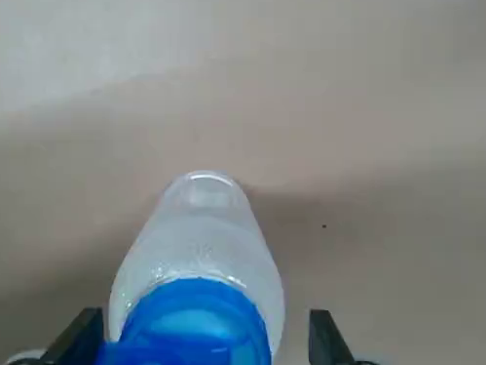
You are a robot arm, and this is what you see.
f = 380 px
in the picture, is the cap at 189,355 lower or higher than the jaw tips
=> Lower.
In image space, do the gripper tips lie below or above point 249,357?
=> Above.
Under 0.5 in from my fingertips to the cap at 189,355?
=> No.
